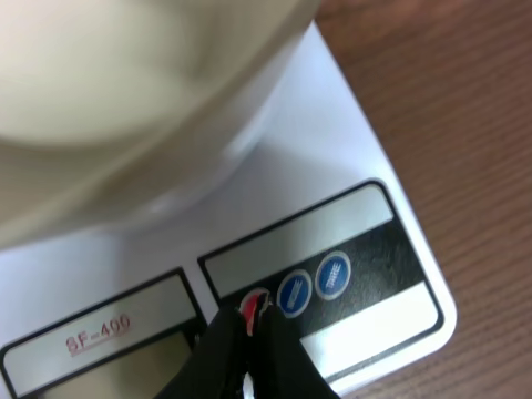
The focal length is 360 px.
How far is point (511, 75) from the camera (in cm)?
14.7
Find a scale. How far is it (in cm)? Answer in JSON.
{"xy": [93, 303], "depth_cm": 11.8}
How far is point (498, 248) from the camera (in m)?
0.14
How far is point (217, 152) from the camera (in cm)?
11.7
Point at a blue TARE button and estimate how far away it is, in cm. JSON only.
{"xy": [296, 286], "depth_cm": 11.9}
